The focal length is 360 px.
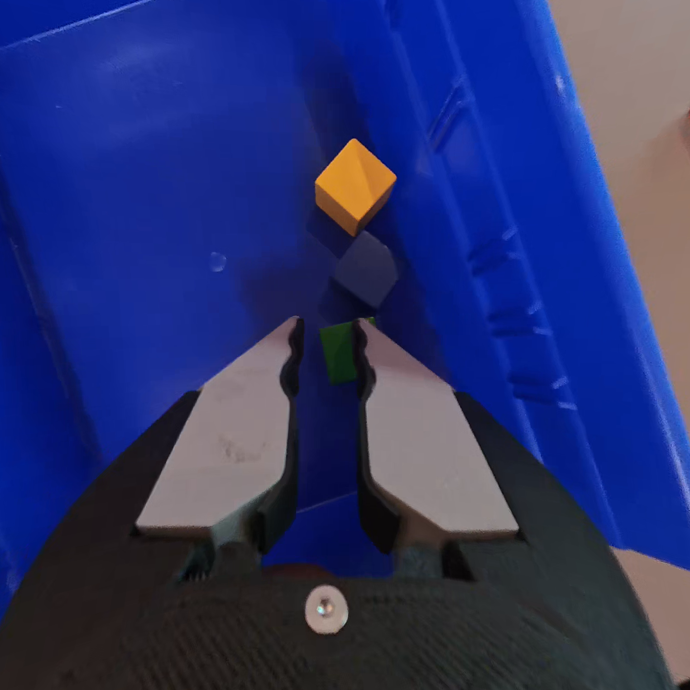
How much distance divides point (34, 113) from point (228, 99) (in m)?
0.095

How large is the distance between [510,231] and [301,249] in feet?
0.333

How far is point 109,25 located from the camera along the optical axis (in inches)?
6.94

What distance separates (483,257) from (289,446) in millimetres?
92

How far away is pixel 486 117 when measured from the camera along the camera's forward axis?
0.106 metres

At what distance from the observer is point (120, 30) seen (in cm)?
17.7

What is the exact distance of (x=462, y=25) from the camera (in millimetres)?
104

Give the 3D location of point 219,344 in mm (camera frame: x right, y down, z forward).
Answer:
(-63, 0, 180)

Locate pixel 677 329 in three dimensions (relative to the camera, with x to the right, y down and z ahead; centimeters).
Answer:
(16.7, -0.7, 19.3)

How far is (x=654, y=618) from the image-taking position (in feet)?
0.625

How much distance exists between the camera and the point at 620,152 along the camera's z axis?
192 mm

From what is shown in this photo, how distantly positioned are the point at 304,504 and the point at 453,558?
0.133 m

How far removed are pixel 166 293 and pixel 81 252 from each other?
0.046 metres

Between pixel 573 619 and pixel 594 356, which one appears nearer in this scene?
pixel 573 619

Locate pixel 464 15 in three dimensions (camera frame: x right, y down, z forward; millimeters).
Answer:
(32, -88, 102)

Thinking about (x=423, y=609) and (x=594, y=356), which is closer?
(x=423, y=609)

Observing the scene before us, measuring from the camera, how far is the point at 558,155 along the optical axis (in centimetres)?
8.9

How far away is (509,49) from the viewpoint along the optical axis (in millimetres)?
92

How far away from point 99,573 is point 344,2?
219 millimetres

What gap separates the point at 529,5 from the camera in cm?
8.5
